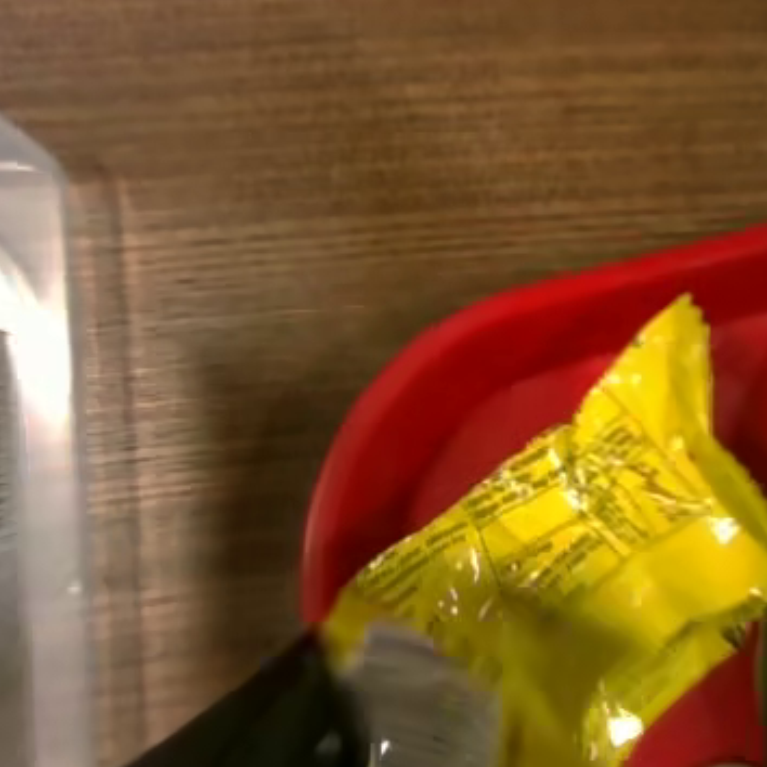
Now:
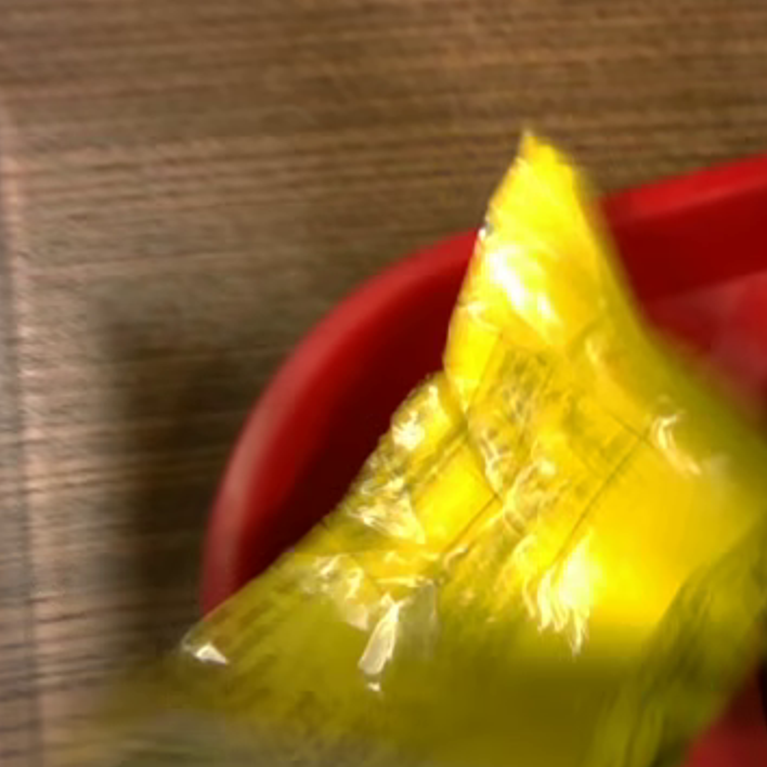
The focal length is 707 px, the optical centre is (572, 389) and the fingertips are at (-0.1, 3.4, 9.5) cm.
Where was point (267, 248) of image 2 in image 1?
[332, 305]
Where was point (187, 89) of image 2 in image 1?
[270, 182]
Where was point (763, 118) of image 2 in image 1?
[725, 203]
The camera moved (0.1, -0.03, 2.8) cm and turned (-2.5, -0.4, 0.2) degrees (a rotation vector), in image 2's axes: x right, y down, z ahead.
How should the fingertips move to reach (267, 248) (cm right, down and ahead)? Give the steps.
In image 1: (332, 305)
Lens distortion: small
Corrected for the turn = (332, 305) rotated by (2.5, 0.4, -0.2) degrees = (336, 275)
Shift in x = 336 − 267 = 69 px
Pixels from centre = 336 − 572 = -236 px
Depth = (focal length × move right − pixels from centre × move ahead) / shift = (707 × 0.1 − (-236) × 2.8) / 69 = (70.7 − (-660.8)) / 69 = 731.5 / 69 = 10.6 cm
Right of the camera = (x − centre x) × depth / focal length = (267 − 572) × 10.6 / 707 = -4.6 cm
Down from the camera = (y − centre y) × depth / focal length = (248 − 389) × 10.6 / 707 = -2.1 cm
From the fingertips = (right, down, depth) − fingertips = (-4.6, -2.1, 10.6) − (-0.1, 3.4, 9.5) = (-4.5, -5.5, 1.1) cm
Between the fingers? no
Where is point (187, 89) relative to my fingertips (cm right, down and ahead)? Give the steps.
In image 1: (270, 182)
Lens distortion: small
Corrected for the turn = (270, 182) rotated by (2.5, 0.4, -0.2) degrees = (271, 150)
Shift in x = 271 − 187 = 84 px
Pixels from centre = 271 − 572 = -301 px
Depth = (focal length × move right − pixels from centre × move ahead) / shift = (707 × 0.1 − (-301) × 2.8) / 84 = (70.7 − (-842.8)) / 84 = 913.5 / 84 = 10.9 cm
Right of the camera = (x − centre x) × depth / focal length = (187 − 572) × 10.9 / 707 = -5.9 cm
Down from the camera = (y − centre y) × depth / focal length = (89 − 389) × 10.9 / 707 = -4.6 cm
From the fingertips = (right, down, depth) − fingertips = (-5.9, -4.6, 10.9) − (-0.1, 3.4, 9.5) = (-5.8, -8.0, 1.4) cm
Between the fingers? no
